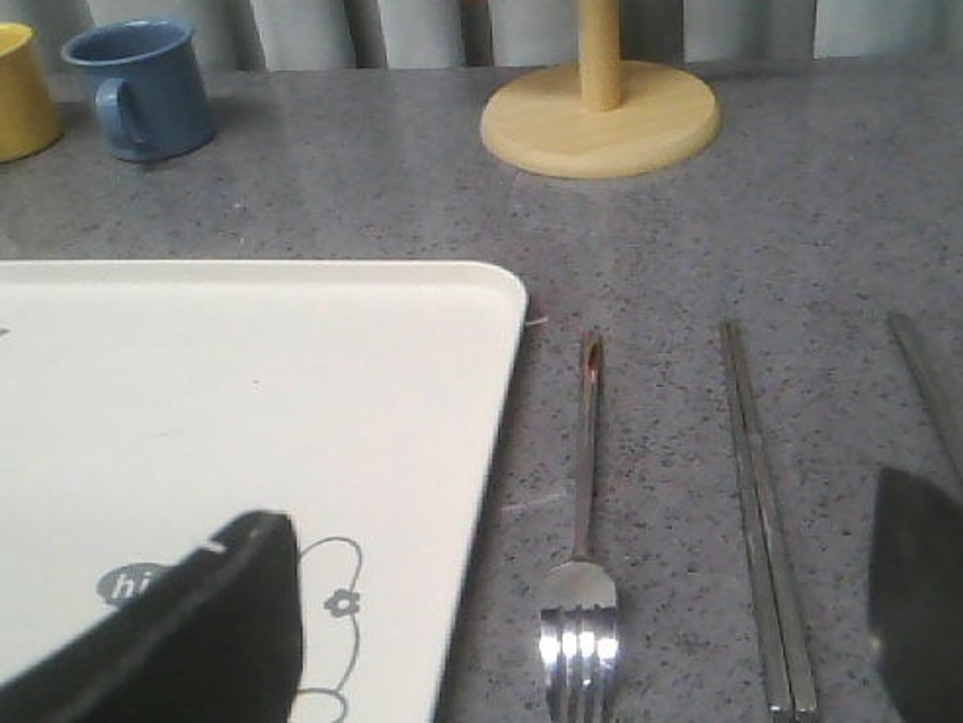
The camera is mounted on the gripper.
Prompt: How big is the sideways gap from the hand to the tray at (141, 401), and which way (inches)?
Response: Around 7.3 inches left.

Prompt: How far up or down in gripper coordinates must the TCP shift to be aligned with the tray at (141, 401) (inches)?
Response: The gripper should go 4.2 inches down.

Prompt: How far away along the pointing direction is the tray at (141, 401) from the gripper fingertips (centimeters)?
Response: About 26.6 centimeters along the axis.

